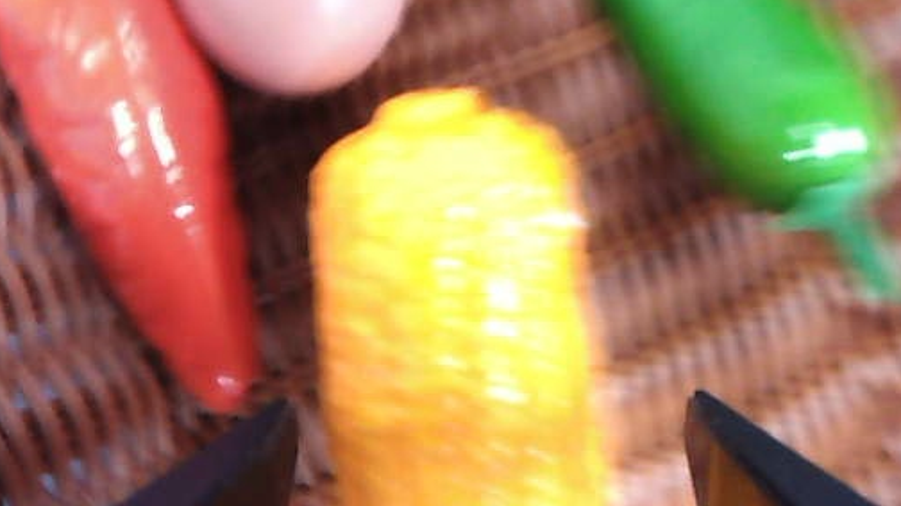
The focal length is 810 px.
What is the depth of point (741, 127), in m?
0.141
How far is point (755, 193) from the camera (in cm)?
14.4
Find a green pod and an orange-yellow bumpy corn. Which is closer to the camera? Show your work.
Green pod: pixel (714, 27), depth ≈ 14.2 cm
Orange-yellow bumpy corn: pixel (465, 385), depth ≈ 11.6 cm
Comparison: 11.6 < 14.2
Answer: orange-yellow bumpy corn
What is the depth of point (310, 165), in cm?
16.4
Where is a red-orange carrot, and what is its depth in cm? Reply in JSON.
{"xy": [108, 61], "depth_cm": 13.2}
